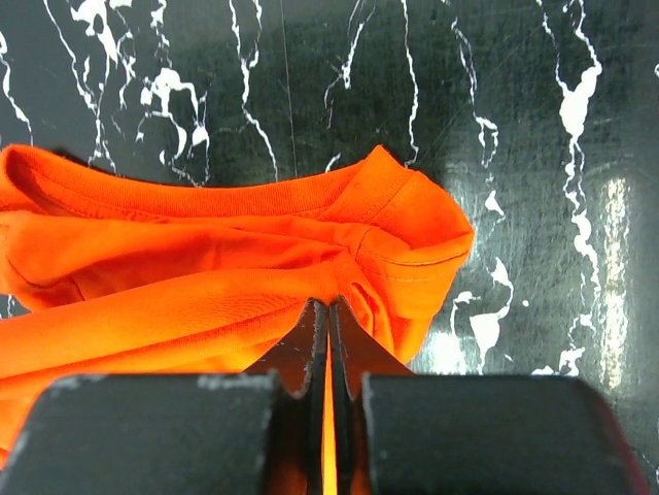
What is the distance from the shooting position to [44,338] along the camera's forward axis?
15.0cm

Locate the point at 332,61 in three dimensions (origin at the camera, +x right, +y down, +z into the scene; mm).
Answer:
(-1, -87, 184)

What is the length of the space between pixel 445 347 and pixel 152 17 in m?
0.218

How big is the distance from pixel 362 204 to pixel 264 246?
48mm

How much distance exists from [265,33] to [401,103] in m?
0.071

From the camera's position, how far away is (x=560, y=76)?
0.554 feet

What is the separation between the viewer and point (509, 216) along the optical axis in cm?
18.5

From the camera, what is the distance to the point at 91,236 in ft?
0.630

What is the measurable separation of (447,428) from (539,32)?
0.188 m

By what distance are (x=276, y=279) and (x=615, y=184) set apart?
152 mm

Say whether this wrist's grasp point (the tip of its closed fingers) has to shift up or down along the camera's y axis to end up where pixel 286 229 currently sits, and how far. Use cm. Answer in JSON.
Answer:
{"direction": "up", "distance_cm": 3.0}

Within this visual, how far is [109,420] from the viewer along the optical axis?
0.105 feet

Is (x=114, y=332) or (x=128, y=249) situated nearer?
(x=114, y=332)

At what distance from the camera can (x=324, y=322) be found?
0.115m

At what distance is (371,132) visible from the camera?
7.39 inches

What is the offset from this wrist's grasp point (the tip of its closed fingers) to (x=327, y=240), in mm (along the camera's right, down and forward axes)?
(-1, -24, 30)

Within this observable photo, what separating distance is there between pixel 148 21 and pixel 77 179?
8.8 cm

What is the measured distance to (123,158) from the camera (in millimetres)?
213

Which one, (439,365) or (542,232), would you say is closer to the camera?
(542,232)

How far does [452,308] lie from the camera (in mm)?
200

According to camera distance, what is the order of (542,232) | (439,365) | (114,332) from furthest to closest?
(439,365) → (542,232) → (114,332)

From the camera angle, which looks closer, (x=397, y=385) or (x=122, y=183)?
(x=397, y=385)

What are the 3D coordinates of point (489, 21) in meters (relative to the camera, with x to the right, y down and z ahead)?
(0.066, -0.098, 0.169)

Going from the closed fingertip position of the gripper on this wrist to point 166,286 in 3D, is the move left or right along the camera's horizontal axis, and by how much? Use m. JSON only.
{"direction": "left", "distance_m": 0.063}

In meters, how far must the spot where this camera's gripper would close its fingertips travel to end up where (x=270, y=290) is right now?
0.023

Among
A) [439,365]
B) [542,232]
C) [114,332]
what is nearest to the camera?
[114,332]

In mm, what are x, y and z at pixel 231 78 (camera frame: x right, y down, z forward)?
(-50, -83, 194)
